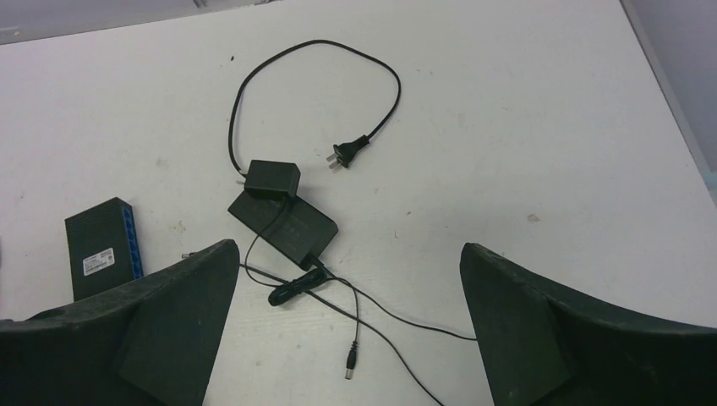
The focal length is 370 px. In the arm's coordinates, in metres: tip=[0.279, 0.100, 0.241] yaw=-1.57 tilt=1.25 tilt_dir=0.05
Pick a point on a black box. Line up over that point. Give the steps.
Black box: at (106, 264)
Spot straight below the gripper: (382, 307)
Error right in the image ≈ -0.301 m
Error up in the image ≈ 0.044 m
Image right, in the arm's axes = (cos(yaw), sin(yaw)) = (cos(-1.57), sin(-1.57)) = (0.001, -1.000)
Image up, in the arm's axes = (-sin(yaw), cos(yaw)) = (1.000, 0.001)
Move = error right · image right + error up · image up = -0.301 · (0.001, -1.000) + 0.044 · (1.000, 0.001) = (0.044, 0.301) m
New position = tip + move = (0.279, 0.100) + (0.044, 0.301) = (0.323, 0.401) m
Distance to move = √(0.044² + 0.301²) = 0.304 m
Lined up to begin with (within 0.02 m)? 0.304 ≥ 0.02, so no
